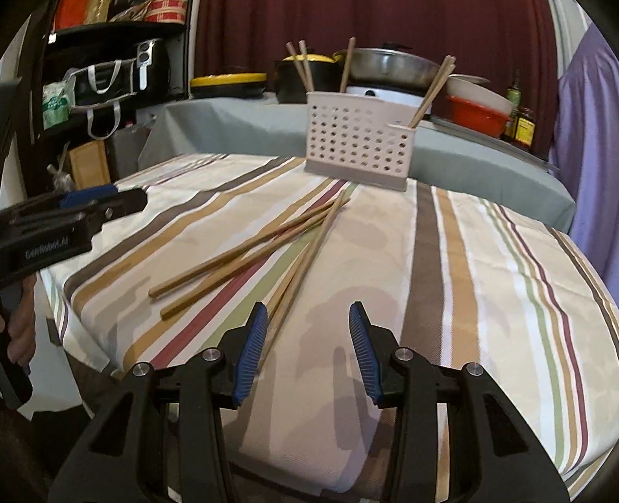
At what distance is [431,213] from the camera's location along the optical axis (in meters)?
0.308

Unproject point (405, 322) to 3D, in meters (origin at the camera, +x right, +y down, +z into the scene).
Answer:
(0.067, 0.050, 0.155)

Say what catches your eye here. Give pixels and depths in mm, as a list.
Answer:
- counter (486, 270): 204 mm
- caddy (358, 142): 353 mm

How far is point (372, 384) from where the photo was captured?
0.235ft

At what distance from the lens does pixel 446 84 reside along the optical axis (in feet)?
1.543

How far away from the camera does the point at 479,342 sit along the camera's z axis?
0.445 feet

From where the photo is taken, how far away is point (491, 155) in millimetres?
409

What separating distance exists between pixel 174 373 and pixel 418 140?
563mm

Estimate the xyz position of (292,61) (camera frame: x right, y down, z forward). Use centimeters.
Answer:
(-4.9, -55.7, 54.8)

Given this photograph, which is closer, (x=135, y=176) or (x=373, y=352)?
(x=373, y=352)

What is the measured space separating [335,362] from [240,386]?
0.076 metres

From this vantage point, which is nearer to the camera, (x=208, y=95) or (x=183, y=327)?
(x=183, y=327)

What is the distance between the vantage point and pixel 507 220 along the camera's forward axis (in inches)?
12.56

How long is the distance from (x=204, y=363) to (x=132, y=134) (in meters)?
1.057

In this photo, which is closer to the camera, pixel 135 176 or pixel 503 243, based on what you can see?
pixel 503 243

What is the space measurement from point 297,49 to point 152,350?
123.6cm

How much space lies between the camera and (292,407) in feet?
0.348

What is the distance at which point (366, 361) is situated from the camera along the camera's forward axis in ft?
0.271
